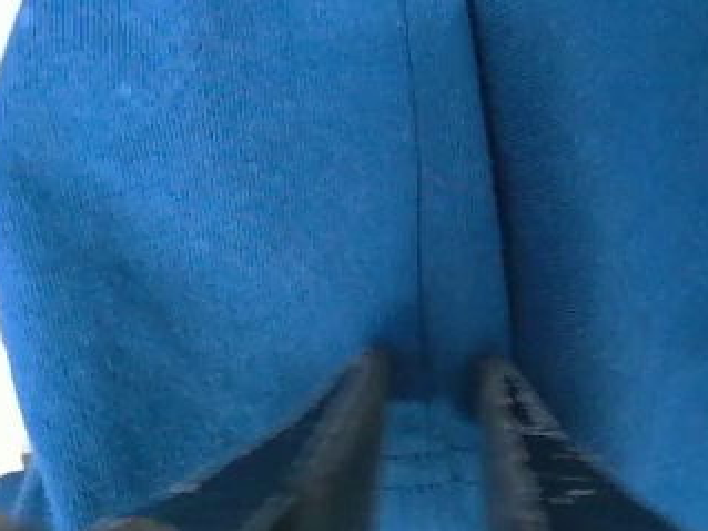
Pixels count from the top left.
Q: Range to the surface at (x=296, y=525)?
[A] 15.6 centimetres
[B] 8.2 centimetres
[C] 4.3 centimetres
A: B
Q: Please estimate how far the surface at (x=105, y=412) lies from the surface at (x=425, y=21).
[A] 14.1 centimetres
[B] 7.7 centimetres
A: B
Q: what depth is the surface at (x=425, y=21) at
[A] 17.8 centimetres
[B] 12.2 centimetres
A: B
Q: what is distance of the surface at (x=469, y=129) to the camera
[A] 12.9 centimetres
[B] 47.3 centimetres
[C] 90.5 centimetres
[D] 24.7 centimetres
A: A
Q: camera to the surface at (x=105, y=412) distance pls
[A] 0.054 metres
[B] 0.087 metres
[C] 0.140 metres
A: C
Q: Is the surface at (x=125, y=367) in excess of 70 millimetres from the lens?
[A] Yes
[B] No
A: A
